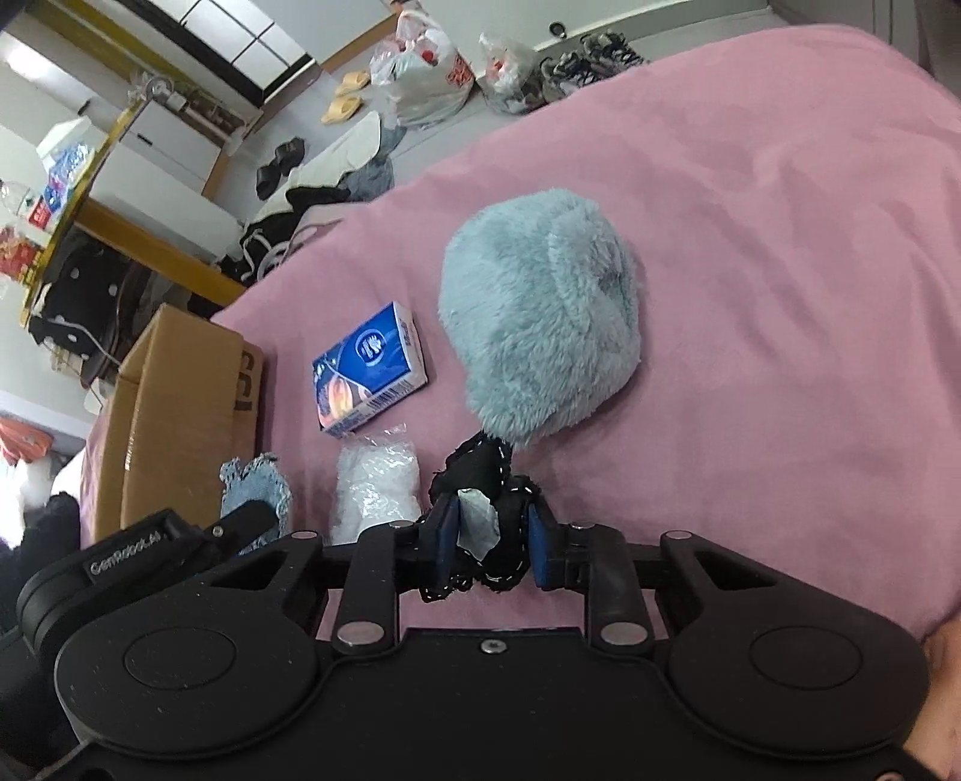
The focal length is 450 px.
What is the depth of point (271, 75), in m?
2.059
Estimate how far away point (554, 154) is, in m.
0.235
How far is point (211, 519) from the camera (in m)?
0.238
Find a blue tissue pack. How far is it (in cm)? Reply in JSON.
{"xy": [367, 367], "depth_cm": 23.7}
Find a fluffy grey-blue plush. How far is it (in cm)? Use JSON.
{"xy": [541, 319], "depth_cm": 14.3}
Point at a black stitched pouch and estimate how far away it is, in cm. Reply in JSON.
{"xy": [484, 481], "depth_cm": 13.5}
